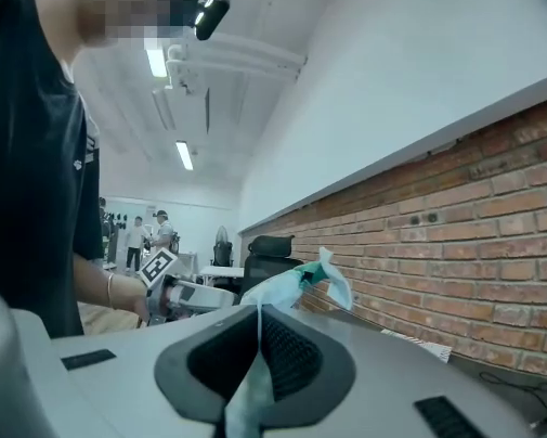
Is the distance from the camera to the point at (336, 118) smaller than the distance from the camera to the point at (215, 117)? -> yep
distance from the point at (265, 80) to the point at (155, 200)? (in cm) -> approx. 394 centimeters
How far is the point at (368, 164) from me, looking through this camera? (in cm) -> approx. 61 centimeters
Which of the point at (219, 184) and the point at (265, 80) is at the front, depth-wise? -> the point at (265, 80)
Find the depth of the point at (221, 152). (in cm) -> approx. 344 centimeters
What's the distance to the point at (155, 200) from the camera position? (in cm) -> approx. 383 centimeters
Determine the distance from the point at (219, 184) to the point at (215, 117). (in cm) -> approx. 216 centimeters
